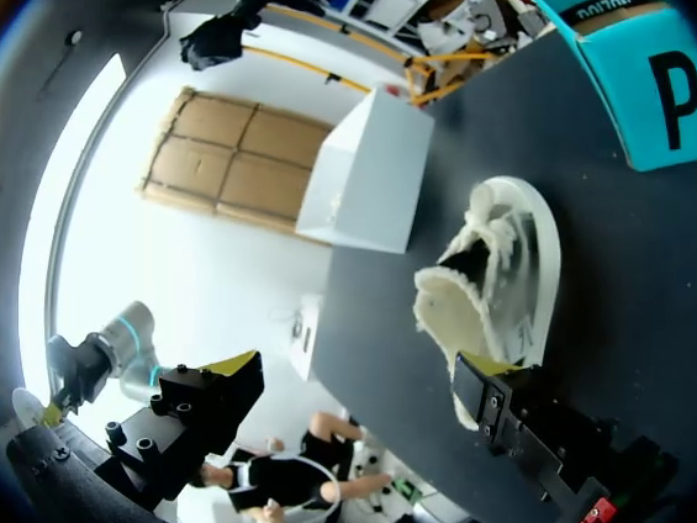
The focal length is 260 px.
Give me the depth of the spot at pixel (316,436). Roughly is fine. It's roughly 121 cm from the lens.
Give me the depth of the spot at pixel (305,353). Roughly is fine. It's roughly 132 cm from the lens.
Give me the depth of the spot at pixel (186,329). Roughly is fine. It's roughly 135 cm from the lens.
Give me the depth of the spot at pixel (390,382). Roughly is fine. It's roughly 40 cm from the lens.
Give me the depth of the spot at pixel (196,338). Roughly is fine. It's roughly 138 cm from the lens.
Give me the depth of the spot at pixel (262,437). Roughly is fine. It's roughly 150 cm from the lens.
